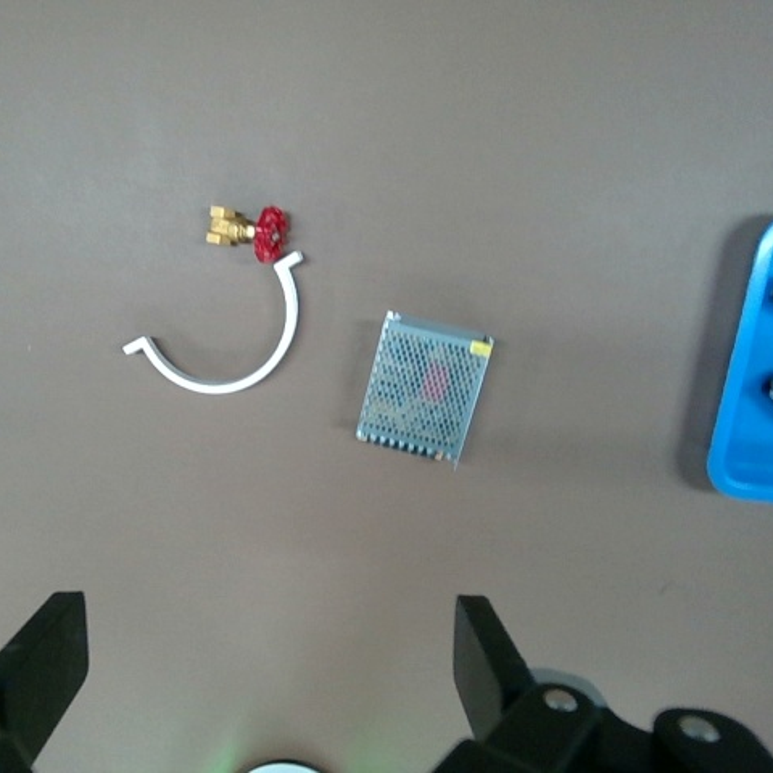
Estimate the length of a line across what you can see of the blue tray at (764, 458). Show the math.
Real size ~ 24.0 cm
Opposite edges: (763, 237), (763, 500)
Apparent size = 500 - 237 = 263 px
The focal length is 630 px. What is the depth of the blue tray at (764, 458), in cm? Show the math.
Distance = focal length * real size / apparent size = 630 * 24.0 / 263 = 57.5 cm
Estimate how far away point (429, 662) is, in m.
0.678
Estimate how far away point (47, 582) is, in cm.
70.3
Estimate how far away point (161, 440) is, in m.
0.657
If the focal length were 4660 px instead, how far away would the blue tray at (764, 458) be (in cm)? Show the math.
Distance = focal length * real size / apparent size = 4660 * 24.0 / 263 = 425.2 cm
